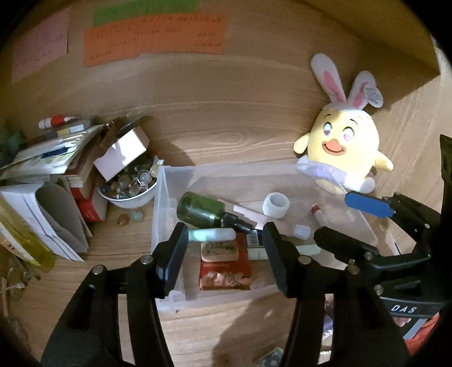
### How wide is the white tape roll, so I know how far to open the claw?
Around 3.9 cm.

### So how far away from us is the white tape roll in this picture?
Around 26.2 cm.

### depth from camera for the bench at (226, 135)
Around 30.8 cm.

### The green bottle at (198, 210) is how far from the bench?
Around 16.1 cm.

